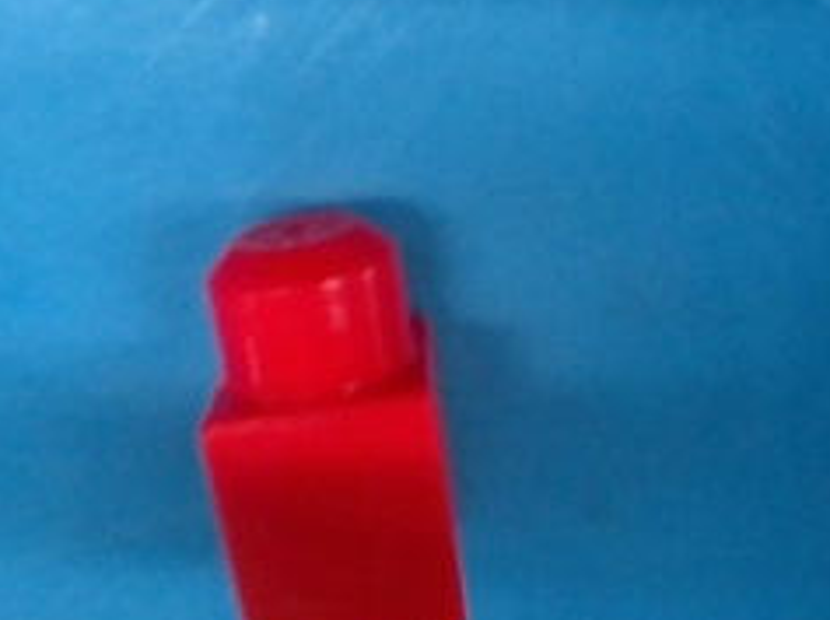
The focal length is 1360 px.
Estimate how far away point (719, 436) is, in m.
0.218
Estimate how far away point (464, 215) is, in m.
0.205
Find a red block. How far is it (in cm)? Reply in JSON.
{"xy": [330, 509], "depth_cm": 18.7}
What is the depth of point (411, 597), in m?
0.191
